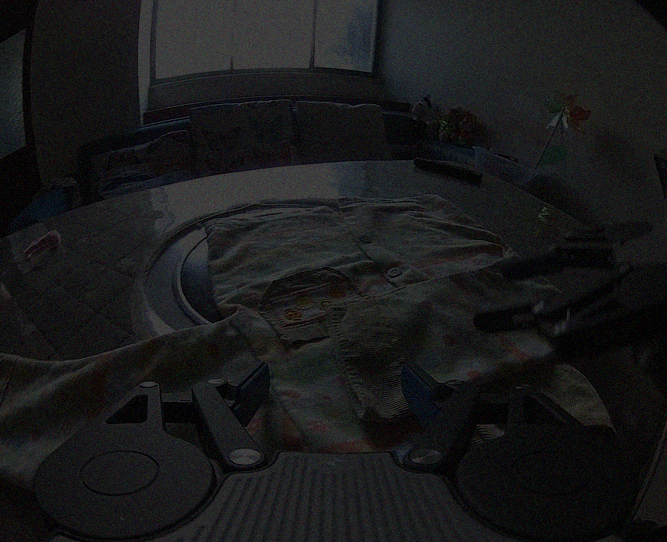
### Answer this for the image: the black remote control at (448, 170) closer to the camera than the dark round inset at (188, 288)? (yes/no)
no

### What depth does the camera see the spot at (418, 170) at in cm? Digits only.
63.1

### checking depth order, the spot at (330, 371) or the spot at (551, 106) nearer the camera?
spot at (330, 371)

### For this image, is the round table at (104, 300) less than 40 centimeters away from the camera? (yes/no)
yes

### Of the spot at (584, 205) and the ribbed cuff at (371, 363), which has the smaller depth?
ribbed cuff at (371, 363)

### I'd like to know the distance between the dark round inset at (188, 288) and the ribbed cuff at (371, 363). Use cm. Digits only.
17.5

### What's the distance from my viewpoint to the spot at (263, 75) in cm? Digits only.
201.8

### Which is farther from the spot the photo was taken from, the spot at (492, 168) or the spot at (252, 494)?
spot at (492, 168)

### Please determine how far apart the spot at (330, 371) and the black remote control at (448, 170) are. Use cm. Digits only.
60.9

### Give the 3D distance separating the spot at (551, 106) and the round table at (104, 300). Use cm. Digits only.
189.1

